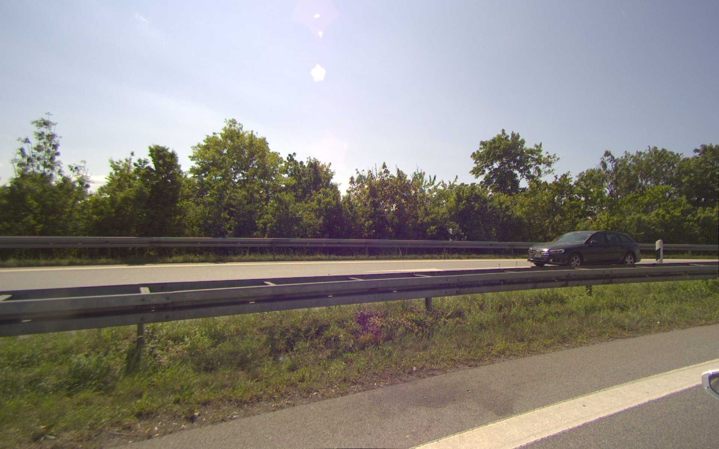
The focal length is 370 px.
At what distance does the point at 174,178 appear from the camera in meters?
14.4

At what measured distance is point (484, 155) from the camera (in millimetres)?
29721

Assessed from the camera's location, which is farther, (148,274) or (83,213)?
(83,213)

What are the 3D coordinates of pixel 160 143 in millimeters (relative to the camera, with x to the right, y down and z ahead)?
(-7856, -3144, 14365)

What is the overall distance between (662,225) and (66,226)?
1312 inches

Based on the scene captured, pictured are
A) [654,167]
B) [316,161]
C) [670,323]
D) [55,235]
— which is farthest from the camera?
[654,167]

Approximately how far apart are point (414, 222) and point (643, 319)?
14.0 m

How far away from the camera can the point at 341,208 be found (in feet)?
61.7

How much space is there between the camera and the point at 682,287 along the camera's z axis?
8.40m

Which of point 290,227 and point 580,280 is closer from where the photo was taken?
point 580,280

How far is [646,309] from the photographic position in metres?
6.43

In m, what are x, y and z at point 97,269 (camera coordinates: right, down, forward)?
(-6.97, 1.07, 9.72)

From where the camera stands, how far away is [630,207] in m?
27.5

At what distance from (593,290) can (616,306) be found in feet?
4.03

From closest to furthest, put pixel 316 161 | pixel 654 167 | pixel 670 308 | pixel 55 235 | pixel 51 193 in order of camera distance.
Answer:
pixel 670 308 < pixel 55 235 < pixel 51 193 < pixel 316 161 < pixel 654 167

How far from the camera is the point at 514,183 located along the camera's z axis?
29222 millimetres

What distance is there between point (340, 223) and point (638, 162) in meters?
31.4

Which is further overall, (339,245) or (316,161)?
(316,161)

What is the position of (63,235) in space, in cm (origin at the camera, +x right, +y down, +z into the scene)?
(-891, 24, 1098)

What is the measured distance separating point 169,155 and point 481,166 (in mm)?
22868

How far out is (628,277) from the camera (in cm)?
761

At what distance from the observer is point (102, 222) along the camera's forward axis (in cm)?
1275

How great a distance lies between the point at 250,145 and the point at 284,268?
41.2 ft
